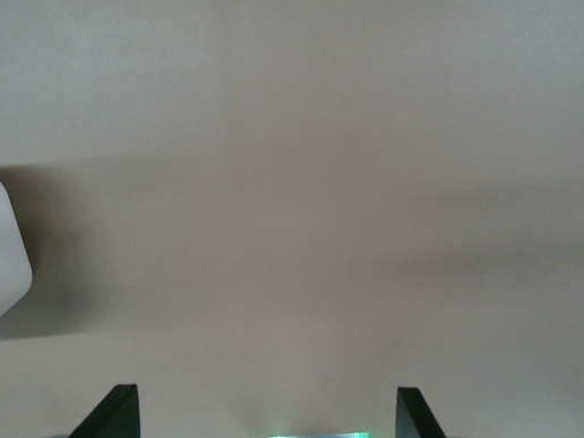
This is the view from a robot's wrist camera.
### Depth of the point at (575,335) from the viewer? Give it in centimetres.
65.6 cm

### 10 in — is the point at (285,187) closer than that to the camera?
no

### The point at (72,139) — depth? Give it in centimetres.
59.1 cm

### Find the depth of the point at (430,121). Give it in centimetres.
57.6 cm

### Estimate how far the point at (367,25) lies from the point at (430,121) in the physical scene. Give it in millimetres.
145 mm

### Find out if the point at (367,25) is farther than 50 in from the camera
no

